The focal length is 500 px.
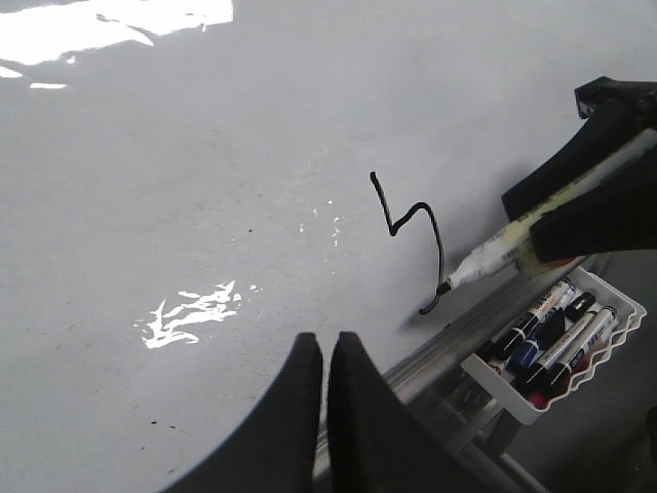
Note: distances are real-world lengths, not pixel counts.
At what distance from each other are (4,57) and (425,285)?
21.5 centimetres

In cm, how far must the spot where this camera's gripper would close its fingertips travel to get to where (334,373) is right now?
2.2

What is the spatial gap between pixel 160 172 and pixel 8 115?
5.4 cm

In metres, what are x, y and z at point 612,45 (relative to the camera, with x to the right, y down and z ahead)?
(0.233, -0.149, 0.421)

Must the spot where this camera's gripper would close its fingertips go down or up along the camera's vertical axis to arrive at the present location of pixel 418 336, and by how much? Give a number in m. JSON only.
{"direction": "down", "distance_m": 0.026}

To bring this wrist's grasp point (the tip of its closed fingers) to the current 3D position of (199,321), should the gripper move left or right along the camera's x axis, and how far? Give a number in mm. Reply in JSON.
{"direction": "left", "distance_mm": 52}

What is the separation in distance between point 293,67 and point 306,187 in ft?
0.191

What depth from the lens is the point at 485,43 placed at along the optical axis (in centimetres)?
32.4

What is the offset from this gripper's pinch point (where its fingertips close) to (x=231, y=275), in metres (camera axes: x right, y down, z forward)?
(-0.041, -0.012, 0.100)

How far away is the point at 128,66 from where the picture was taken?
203 millimetres

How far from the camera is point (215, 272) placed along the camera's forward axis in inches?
8.34

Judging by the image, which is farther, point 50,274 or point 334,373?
point 50,274

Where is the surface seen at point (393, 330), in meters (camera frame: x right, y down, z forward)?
(0.033, 0.054, 0.262)

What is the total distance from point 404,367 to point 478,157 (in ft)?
0.446

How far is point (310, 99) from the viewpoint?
0.247 meters

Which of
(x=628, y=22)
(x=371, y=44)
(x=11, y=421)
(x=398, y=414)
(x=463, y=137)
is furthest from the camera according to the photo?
(x=628, y=22)

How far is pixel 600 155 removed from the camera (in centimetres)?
25.2

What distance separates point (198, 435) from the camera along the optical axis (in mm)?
198

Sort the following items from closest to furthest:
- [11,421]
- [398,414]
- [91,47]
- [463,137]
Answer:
[398,414], [11,421], [91,47], [463,137]

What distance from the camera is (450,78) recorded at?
0.302m

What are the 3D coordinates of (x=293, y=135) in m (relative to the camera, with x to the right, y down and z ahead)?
(-0.017, -0.043, 0.239)

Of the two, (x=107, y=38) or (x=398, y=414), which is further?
(x=107, y=38)

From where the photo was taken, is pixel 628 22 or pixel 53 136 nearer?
pixel 53 136

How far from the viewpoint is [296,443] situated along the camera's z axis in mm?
70

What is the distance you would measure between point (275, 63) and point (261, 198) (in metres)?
0.066

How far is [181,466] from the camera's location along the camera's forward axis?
193mm

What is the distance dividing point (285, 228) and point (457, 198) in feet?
0.384
